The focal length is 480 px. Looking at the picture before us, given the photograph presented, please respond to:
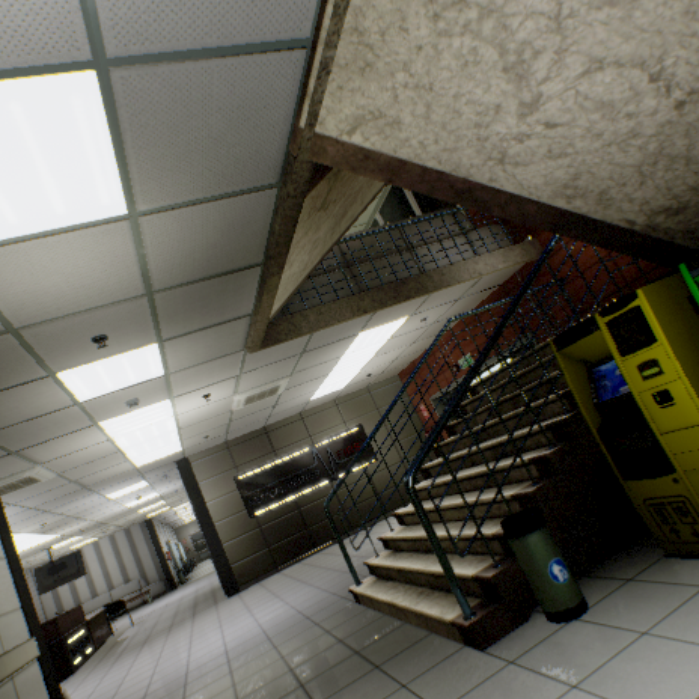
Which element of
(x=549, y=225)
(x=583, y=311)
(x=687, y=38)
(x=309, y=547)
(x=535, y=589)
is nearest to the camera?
(x=687, y=38)

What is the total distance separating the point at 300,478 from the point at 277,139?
9.59m

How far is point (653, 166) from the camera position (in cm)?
292

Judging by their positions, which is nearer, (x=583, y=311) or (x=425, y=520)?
(x=425, y=520)

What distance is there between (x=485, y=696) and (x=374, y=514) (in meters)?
9.61

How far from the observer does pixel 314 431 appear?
12065 mm

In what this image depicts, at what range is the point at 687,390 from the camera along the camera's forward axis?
267 centimetres

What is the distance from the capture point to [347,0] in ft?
7.50

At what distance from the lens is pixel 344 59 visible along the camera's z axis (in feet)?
8.31

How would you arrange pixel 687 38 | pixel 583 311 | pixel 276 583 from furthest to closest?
pixel 276 583, pixel 583 311, pixel 687 38

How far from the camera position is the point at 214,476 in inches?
432

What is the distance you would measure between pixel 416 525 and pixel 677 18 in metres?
4.54

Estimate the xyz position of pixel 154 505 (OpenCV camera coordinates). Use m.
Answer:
(-7.19, 5.76, 16.95)

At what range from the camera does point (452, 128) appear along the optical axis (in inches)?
111

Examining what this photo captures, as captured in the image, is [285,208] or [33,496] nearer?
[285,208]

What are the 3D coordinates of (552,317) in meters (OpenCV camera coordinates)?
(3.04, -0.45, 7.50)

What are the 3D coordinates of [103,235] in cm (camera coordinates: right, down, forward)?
(-154, -70, 302)

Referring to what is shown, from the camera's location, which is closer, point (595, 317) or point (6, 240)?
point (6, 240)

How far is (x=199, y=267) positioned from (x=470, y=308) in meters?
6.77

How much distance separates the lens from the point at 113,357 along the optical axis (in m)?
4.61

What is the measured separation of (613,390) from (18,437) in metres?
6.01

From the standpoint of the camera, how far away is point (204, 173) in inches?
116

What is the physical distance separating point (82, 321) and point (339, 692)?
11.1 ft
